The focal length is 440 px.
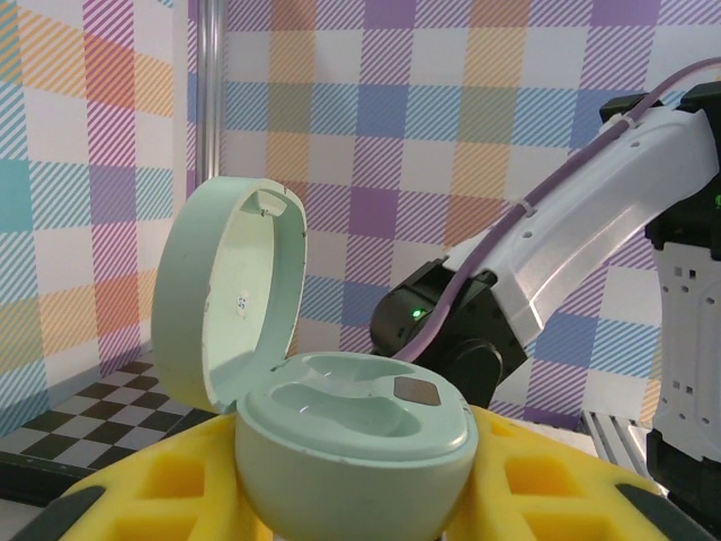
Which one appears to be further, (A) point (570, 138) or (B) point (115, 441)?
(A) point (570, 138)

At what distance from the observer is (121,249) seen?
71.1 centimetres

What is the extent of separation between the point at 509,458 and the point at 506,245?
204 mm

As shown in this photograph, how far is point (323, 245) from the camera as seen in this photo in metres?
0.84

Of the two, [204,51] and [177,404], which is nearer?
[177,404]

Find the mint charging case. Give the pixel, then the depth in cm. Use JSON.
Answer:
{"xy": [349, 434], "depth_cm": 5.9}

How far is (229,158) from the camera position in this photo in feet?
2.85

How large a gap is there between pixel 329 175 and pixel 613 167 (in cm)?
60.1

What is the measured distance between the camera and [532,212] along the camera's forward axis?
26.7cm

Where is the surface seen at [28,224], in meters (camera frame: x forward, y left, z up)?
(0.561, 0.417, 0.060)

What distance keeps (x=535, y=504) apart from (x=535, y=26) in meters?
0.79

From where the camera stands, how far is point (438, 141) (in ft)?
2.46

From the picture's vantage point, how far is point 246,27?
0.81 meters

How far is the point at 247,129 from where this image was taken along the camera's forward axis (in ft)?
2.78

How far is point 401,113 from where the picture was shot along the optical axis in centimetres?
76.0

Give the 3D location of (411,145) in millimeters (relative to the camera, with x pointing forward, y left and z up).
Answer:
(764, -100, 218)

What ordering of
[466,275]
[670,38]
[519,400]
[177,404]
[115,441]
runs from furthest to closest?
[519,400] > [670,38] > [177,404] > [115,441] > [466,275]

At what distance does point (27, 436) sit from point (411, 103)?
2.336 ft
